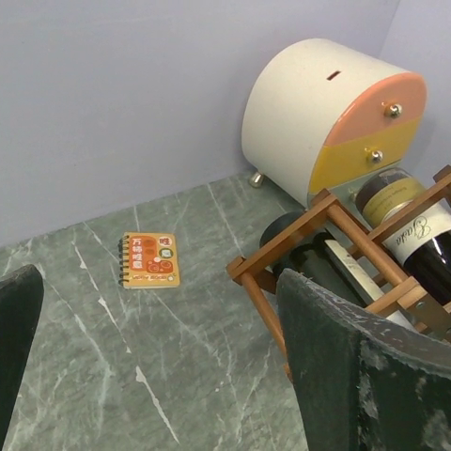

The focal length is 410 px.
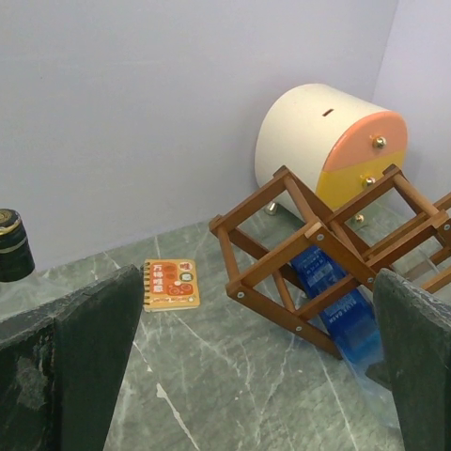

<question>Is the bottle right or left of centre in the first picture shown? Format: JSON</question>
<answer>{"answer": "right"}</answer>
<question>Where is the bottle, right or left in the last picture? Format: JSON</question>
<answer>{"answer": "left"}</answer>
